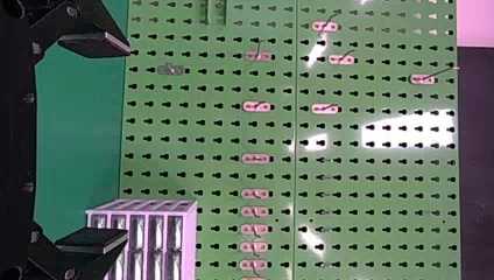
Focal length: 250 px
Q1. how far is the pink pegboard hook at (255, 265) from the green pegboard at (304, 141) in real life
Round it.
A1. about 37 centimetres

